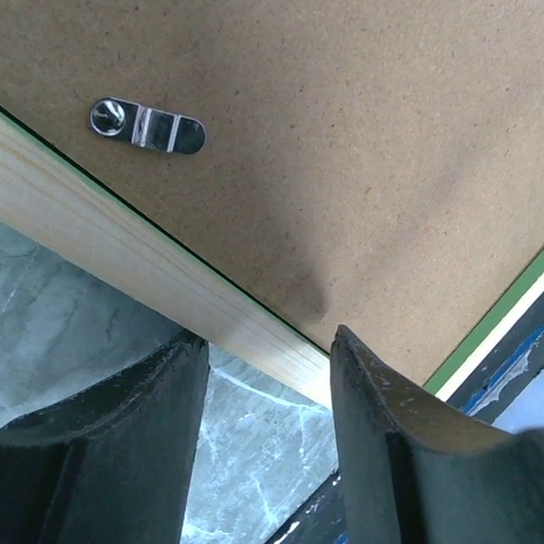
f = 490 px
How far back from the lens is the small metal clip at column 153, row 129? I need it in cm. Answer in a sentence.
The small metal clip at column 153, row 129 is at a depth of 9.5 cm.
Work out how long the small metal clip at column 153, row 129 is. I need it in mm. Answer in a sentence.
The longest measurement of the small metal clip at column 153, row 129 is around 23 mm.
